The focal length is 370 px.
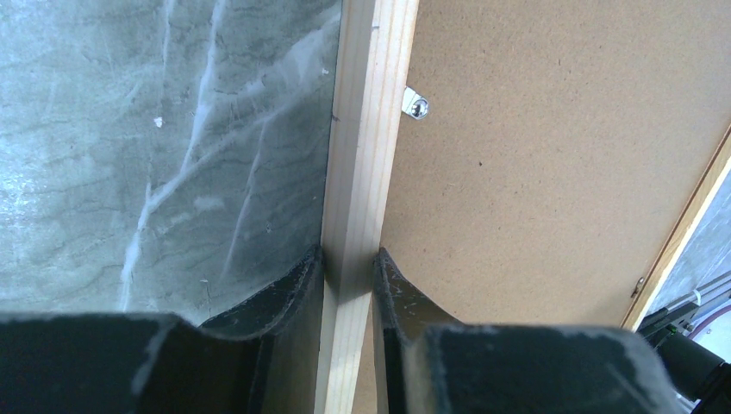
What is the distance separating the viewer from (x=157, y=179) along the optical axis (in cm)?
11.1

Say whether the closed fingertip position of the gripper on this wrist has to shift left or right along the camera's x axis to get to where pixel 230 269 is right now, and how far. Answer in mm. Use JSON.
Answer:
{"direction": "left", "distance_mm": 43}

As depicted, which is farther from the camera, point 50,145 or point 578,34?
point 578,34

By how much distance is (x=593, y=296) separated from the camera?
1.026 feet

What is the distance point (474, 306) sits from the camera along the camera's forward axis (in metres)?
0.231

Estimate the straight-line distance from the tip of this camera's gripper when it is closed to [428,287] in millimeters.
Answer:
71

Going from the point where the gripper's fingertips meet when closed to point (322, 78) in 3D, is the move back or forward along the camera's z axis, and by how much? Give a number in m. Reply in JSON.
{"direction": "back", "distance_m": 0.027}

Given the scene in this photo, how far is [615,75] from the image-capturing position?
19.6 centimetres

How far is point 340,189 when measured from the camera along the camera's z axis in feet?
0.424

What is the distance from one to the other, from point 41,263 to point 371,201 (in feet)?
0.328

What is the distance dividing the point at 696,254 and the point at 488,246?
38.1 centimetres

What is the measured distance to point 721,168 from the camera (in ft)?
0.985

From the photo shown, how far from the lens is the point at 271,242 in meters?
0.140

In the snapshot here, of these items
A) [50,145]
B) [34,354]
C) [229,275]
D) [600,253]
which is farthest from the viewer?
[600,253]

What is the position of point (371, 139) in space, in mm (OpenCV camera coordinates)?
(2, -23, 120)

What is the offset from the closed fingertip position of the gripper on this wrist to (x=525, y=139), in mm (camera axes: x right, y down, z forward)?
(86, -52, 35)

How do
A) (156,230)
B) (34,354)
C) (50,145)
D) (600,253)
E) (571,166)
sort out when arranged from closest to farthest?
(34,354) → (50,145) → (156,230) → (571,166) → (600,253)

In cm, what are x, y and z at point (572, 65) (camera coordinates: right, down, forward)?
(10.0, -6.8, 17.6)

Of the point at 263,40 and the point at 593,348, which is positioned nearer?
the point at 593,348

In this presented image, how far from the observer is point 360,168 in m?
0.123

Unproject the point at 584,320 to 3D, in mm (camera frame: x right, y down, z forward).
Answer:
(196, 99, 327)

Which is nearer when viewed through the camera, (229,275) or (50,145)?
(50,145)

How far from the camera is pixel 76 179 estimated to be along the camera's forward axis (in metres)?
0.100

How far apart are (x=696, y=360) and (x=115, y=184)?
58.8 cm

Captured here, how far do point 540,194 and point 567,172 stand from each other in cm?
2.3

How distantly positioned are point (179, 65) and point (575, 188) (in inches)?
8.79

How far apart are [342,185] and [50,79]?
82 millimetres
